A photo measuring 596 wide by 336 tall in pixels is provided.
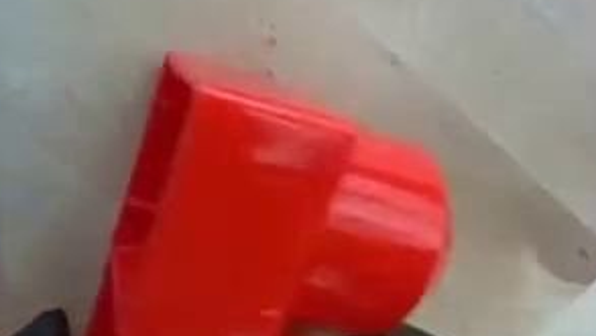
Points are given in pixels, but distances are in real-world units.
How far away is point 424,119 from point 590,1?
0.091ft

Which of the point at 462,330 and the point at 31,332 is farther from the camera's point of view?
the point at 462,330

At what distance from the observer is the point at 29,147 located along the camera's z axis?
0.098 meters

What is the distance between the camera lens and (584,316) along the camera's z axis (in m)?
0.120

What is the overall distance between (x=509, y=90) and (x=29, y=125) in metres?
0.073

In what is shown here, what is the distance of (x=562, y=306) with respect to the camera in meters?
0.119

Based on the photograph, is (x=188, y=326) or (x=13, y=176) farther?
(x=13, y=176)

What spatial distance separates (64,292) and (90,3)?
0.046 m

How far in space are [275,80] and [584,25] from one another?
45 mm

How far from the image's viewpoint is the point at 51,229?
102 mm

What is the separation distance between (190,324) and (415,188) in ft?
0.105

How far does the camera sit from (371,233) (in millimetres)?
81

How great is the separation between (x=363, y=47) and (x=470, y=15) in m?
0.016

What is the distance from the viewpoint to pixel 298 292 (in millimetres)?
77

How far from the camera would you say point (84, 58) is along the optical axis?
0.097 metres

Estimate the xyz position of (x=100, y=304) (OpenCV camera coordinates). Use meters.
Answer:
(-0.026, 0.018, 0.085)

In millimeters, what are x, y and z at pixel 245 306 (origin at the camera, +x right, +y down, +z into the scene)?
(-6, 16, 76)

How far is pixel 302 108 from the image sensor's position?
7.4cm

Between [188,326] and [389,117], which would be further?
[389,117]

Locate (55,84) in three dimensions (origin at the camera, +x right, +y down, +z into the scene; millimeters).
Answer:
(-36, -13, 97)

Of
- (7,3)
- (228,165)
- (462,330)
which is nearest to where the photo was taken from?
(228,165)

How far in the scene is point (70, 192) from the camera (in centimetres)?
10.1

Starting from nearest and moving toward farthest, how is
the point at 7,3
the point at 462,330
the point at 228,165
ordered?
the point at 228,165
the point at 7,3
the point at 462,330
